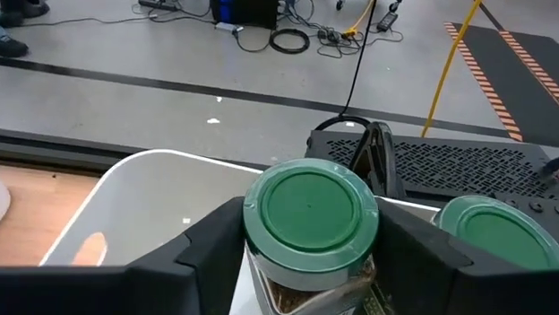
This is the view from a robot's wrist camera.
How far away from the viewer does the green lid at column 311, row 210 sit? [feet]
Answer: 0.3 feet.
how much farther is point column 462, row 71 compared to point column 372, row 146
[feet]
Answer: 6.0 feet.
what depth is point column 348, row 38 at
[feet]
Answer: 7.0 feet.
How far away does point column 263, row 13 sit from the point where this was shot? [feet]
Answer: 6.6 feet.
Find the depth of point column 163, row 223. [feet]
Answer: 0.5 feet.
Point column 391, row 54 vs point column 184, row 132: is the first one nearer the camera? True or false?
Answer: False.
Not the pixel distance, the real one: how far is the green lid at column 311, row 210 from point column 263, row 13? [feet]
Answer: 7.2 feet.
